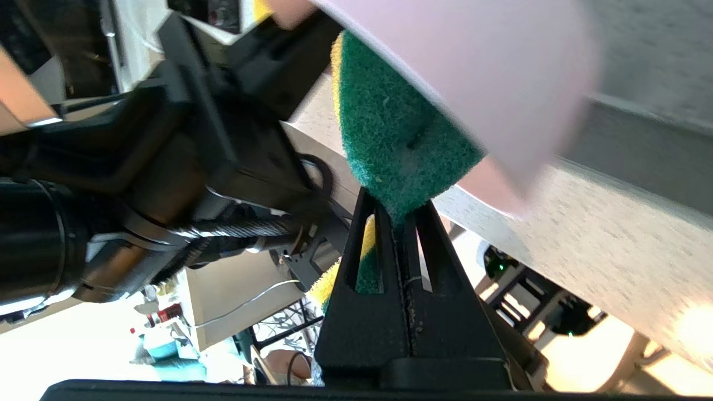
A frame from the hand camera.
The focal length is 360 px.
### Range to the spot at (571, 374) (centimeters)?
Depth: 100.5 cm.

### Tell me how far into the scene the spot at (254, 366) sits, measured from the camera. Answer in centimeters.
Roughly 195.3 cm from the viewpoint.

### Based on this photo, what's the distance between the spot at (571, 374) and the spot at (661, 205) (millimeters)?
Straight line: 983 mm.

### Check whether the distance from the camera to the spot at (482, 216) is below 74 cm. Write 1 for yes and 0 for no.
1

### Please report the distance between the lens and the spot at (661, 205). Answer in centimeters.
About 24.9 cm.

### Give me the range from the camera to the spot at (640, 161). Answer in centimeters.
That's 30.8 cm.

